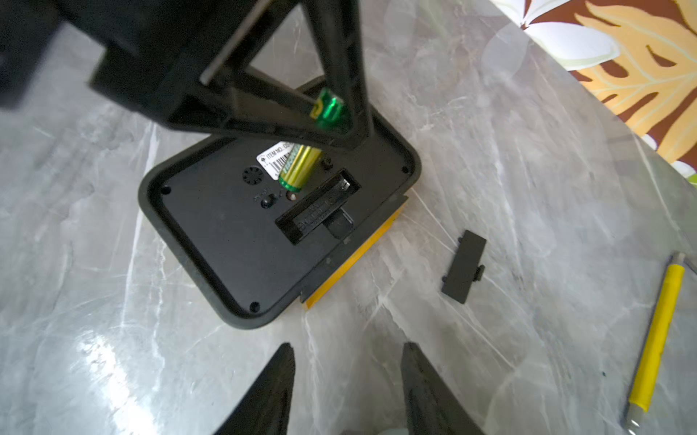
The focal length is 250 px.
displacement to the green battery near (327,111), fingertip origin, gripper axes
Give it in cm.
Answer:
left by 0.9 centimetres, up by 7.9 centimetres, forward by 4.9 centimetres
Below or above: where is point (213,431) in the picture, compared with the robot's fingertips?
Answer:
below
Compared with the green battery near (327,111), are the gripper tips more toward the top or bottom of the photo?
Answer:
bottom
